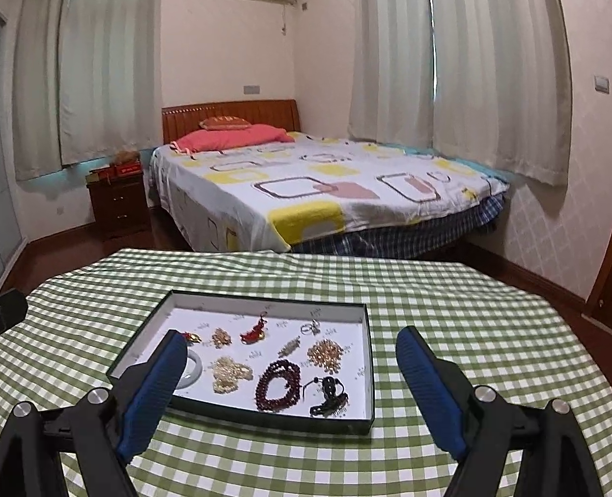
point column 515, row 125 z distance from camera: 121 cm
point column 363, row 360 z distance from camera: 39 cm
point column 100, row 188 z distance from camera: 180 cm
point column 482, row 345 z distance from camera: 40 cm
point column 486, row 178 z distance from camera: 138 cm
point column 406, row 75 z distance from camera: 166 cm
